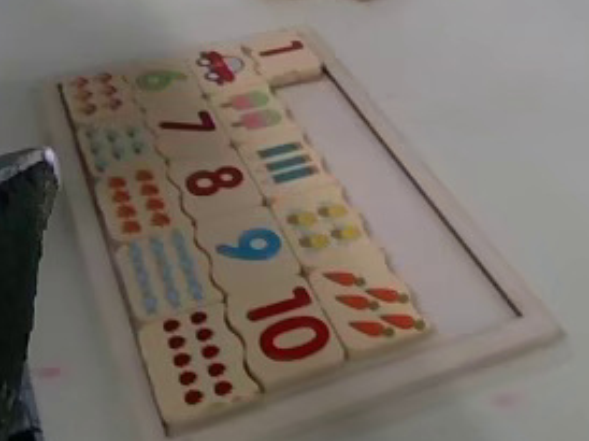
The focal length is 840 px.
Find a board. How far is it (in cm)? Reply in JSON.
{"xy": [340, 287], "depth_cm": 26.2}
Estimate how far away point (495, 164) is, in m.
0.313
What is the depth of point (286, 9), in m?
0.415
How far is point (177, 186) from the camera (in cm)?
30.4
